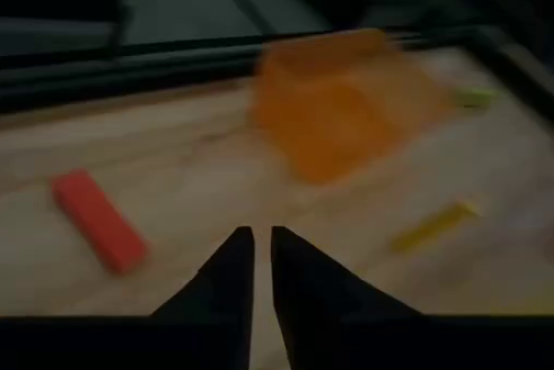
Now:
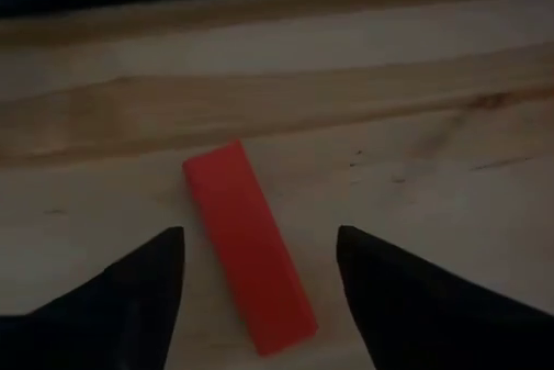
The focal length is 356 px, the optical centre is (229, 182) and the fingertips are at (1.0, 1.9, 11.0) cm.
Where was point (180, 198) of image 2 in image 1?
[53, 208]
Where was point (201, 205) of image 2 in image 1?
[68, 205]
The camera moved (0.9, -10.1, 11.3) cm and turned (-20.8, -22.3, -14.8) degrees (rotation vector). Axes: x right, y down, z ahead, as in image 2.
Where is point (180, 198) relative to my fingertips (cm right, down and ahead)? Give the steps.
In image 1: (53, 208)
Lens distortion: small
Corrected for the turn = (53, 208) rotated by (20.8, 22.3, 14.8) degrees = (215, 53)
Disparity in y = 53 - 198 = -145 px
Pixels from centre = 53 - 182 = -129 px
Depth = (focal length * move down - pixels from centre * move ahead) / disparity = (356 * (-10.1) - (-129) * 11.3) / (-145) = (-3595.6 - (-1457.7)) / (-145) = -2137.9 / (-145) = 14.7 cm
Right of the camera = (x - centre x) * depth / focal length = (180 - 229) * 14.7 / 356 = -2.0 cm
Down from the camera = (y - centre y) * depth / focal length = (198 - 182) * 14.7 / 356 = 0.7 cm
Offset = (right, down, depth) - fingertips = (-2.0, 0.7, 14.7) - (1.0, 1.9, 11.0) = (-3.0, -1.2, 3.7) cm
Between the fingers? no
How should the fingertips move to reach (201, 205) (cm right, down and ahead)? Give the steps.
In image 1: (68, 205)
Lens distortion: small
Corrected for the turn = (68, 205) rotated by (20.8, 22.3, 14.8) degrees = (228, 52)
Disparity in y = 52 - 205 = -153 px
Pixels from centre = 52 - 182 = -130 px
Depth = (focal length * move down - pixels from centre * move ahead) / disparity = (356 * (-10.1) - (-130) * 11.3) / (-153) = (-3595.6 - (-1469)) / (-153) = -2126.6 / (-153) = 13.9 cm
Right of the camera = (x - centre x) * depth / focal length = (201 - 229) * 13.9 / 356 = -1.1 cm
Down from the camera = (y - centre y) * depth / focal length = (205 - 182) * 13.9 / 356 = 0.9 cm
Offset = (right, down, depth) - fingertips = (-1.1, 0.9, 13.9) - (1.0, 1.9, 11.0) = (-2.1, -1.0, 2.9) cm
Between the fingers? no
